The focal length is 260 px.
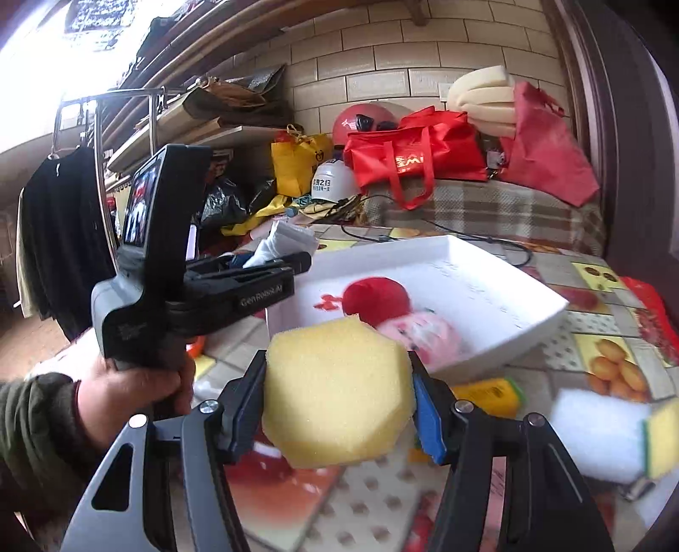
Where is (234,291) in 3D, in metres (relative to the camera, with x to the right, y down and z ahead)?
(-0.053, 0.002, 0.129)

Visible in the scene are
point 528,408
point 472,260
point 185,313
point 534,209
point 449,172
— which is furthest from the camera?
point 449,172

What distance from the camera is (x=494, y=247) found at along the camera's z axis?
476mm

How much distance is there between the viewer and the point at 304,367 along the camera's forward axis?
9.5 centimetres

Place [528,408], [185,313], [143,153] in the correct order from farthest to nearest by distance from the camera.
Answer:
[143,153] → [528,408] → [185,313]

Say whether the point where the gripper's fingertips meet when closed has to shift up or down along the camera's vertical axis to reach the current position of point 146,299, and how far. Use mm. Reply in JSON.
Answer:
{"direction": "up", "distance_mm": 31}

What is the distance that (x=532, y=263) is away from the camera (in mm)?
390

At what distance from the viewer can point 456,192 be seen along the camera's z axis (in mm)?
612

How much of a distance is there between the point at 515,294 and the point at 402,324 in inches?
7.57

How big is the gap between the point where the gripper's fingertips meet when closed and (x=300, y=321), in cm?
17.0

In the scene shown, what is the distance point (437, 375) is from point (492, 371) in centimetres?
7.8

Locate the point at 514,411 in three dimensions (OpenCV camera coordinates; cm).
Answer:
(10.2, 7.1, 11.3)

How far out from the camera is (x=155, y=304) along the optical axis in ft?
0.334

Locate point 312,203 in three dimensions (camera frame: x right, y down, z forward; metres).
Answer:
(-0.089, -0.302, 0.908)

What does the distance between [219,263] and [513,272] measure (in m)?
0.338

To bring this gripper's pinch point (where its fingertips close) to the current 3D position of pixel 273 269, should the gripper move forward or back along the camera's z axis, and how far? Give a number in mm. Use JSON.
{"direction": "forward", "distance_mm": 43}

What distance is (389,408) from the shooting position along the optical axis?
0.082 meters

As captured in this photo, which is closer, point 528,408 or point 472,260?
point 528,408

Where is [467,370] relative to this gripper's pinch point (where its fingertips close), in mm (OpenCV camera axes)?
(99, 27, 46)

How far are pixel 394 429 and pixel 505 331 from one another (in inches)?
8.79

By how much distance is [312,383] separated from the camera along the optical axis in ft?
0.299

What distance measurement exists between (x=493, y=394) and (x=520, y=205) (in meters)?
0.618

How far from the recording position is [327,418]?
0.082 metres

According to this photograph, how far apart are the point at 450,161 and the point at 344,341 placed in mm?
655

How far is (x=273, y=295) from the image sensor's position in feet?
0.507

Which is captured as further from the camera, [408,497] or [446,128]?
[446,128]

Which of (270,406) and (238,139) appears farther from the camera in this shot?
(238,139)
